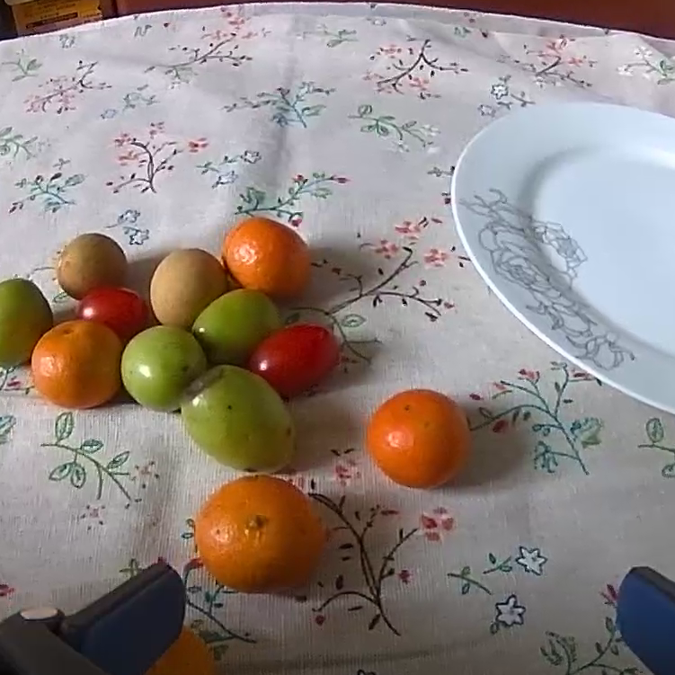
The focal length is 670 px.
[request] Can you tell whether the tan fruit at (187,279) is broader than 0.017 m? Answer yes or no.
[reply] Yes.
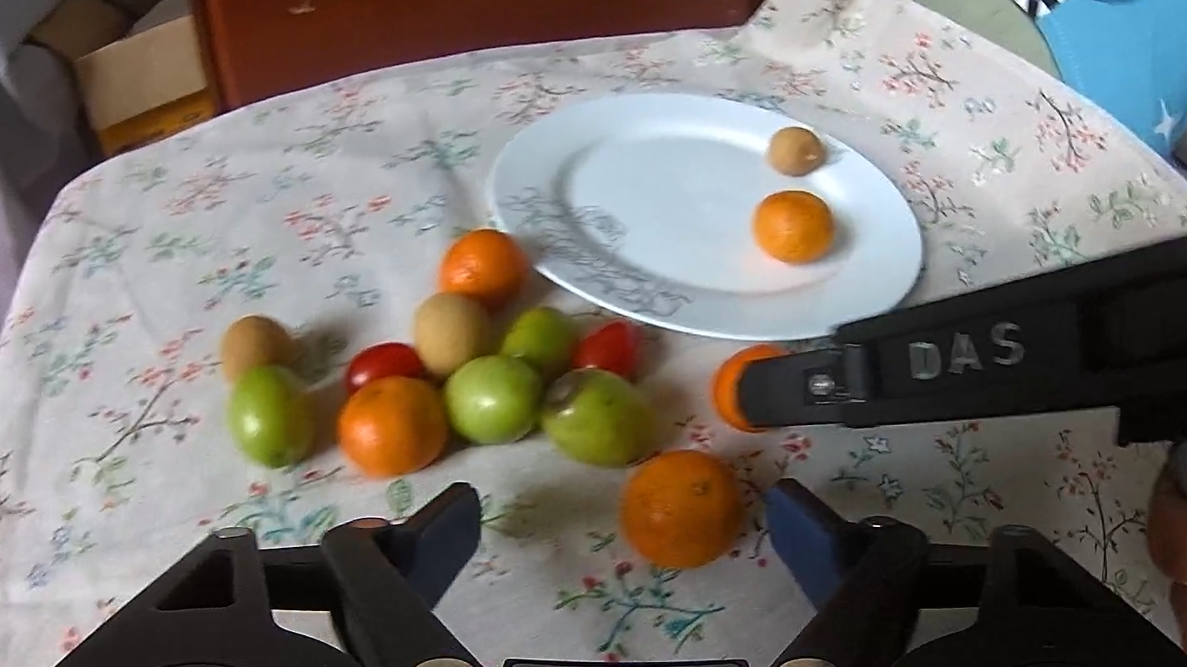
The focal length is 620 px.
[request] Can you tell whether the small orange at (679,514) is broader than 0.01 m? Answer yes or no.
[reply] Yes.
